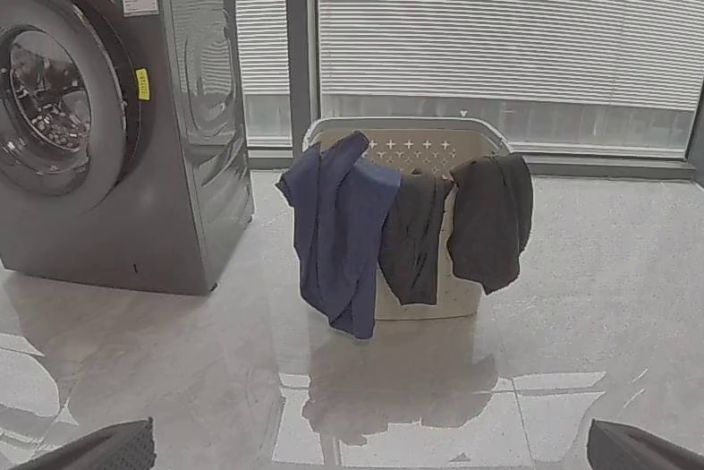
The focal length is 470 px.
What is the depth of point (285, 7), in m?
1.290
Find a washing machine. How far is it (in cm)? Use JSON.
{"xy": [80, 19], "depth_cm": 65.4}
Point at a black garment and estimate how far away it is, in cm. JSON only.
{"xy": [492, 209], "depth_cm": 75.5}
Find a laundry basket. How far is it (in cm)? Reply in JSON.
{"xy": [402, 143], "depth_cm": 100.1}
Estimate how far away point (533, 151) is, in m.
1.608
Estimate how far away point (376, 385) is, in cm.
77.6
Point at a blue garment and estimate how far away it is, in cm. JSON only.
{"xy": [343, 195], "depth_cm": 73.6}
